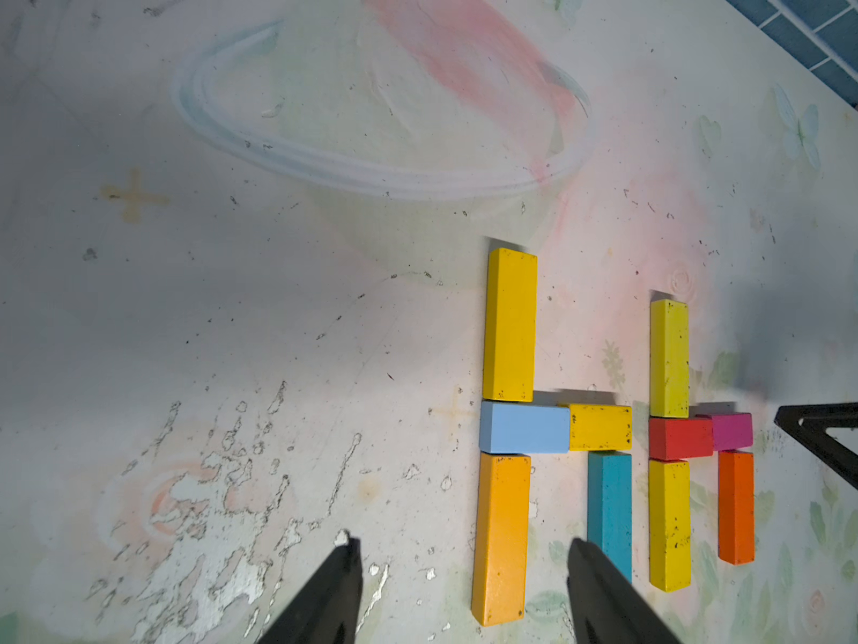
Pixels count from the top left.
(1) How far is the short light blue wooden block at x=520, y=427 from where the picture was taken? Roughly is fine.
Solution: 0.22 meters.
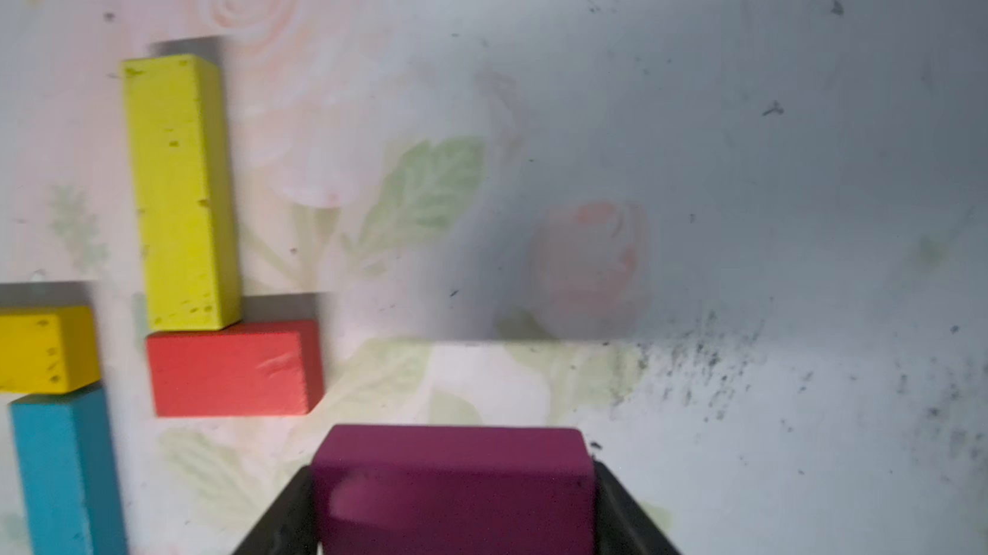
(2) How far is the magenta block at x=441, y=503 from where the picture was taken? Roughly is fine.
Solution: 0.08 meters.
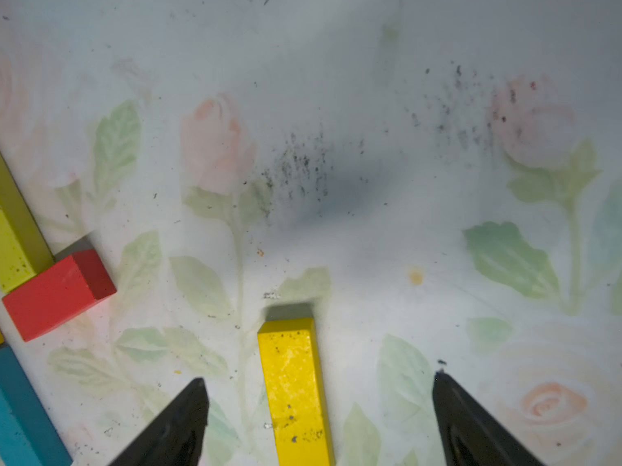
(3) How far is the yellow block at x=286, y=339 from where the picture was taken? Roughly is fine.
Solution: 0.15 meters.
